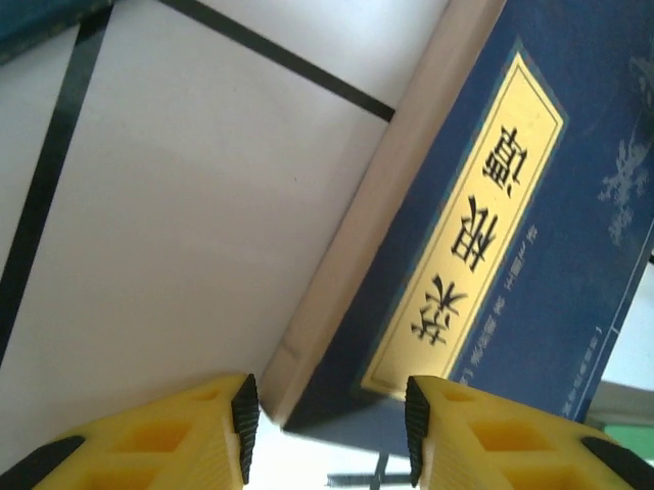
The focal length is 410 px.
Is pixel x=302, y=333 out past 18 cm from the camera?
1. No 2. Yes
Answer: 1.
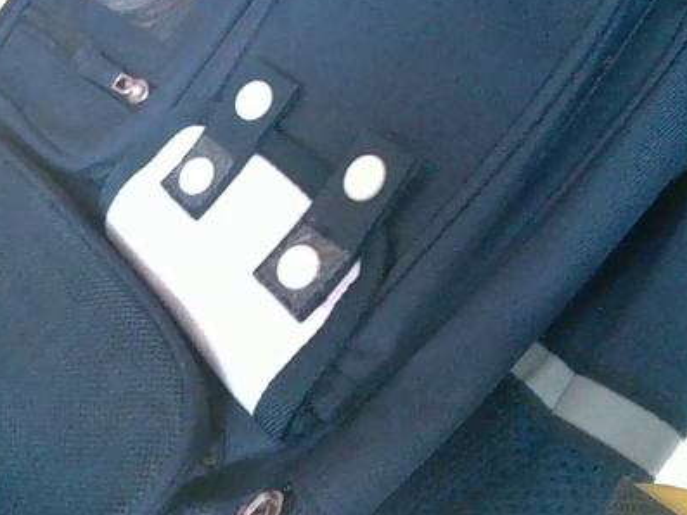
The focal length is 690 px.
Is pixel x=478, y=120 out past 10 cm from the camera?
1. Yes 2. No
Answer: 1.
